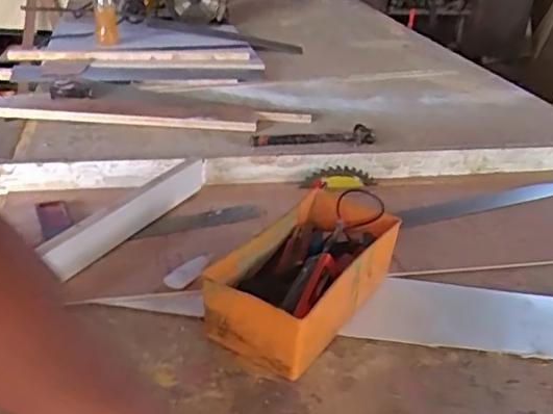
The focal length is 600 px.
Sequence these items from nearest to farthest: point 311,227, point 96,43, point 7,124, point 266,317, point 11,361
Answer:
point 11,361, point 266,317, point 311,227, point 7,124, point 96,43

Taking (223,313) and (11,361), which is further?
(223,313)

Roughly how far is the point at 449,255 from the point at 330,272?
244mm

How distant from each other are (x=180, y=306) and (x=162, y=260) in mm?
102

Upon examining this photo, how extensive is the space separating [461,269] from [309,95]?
29.38 inches

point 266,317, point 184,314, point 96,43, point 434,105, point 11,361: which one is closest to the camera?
point 11,361

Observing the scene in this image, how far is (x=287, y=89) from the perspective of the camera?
145.9 centimetres

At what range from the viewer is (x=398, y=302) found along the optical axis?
72.0cm

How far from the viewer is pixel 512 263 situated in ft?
2.701

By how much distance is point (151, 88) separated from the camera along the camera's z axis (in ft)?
4.595

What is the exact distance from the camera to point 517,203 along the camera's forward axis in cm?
98.5

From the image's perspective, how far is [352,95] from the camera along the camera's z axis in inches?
56.26

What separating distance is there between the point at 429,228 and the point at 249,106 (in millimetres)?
577

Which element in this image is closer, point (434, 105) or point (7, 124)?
point (7, 124)

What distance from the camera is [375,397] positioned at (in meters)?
0.587

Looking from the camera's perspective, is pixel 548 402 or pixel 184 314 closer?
pixel 548 402

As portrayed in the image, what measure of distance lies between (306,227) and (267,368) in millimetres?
201

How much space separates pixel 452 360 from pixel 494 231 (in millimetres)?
321

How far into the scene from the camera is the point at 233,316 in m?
0.598

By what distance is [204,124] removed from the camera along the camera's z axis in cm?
116.5

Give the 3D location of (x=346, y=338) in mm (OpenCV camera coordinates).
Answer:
(76, 143, 650)

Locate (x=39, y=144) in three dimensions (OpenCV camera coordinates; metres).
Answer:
(-0.425, -0.113, 1.070)

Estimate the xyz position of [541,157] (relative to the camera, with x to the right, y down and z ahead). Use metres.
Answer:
(0.486, -0.091, 1.098)
